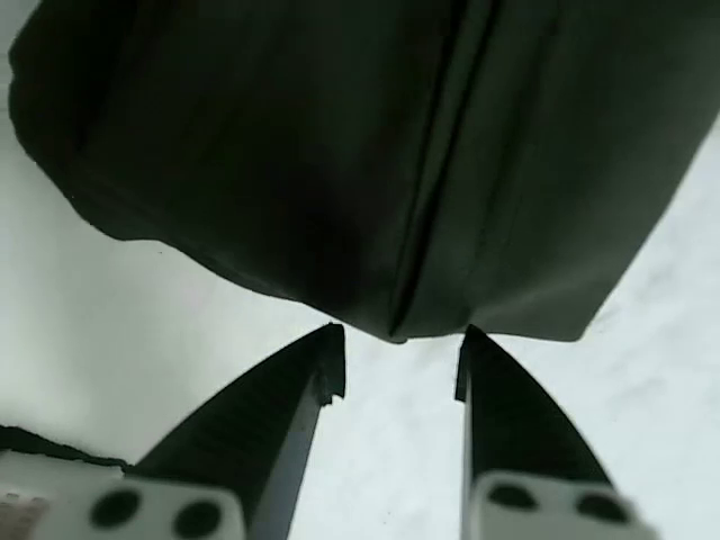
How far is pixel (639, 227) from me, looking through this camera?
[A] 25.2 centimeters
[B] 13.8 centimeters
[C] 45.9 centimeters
[B] 13.8 centimeters
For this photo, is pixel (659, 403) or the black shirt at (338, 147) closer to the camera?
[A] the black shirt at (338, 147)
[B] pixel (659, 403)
[A] the black shirt at (338, 147)
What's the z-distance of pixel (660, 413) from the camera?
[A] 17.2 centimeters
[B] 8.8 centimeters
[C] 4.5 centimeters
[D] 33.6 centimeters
[A] 17.2 centimeters
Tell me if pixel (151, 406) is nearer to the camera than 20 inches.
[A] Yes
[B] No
[A] Yes
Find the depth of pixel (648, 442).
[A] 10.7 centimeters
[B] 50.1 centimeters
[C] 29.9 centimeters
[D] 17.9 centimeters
[D] 17.9 centimeters
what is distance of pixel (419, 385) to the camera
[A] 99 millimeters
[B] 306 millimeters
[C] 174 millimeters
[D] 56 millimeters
[C] 174 millimeters
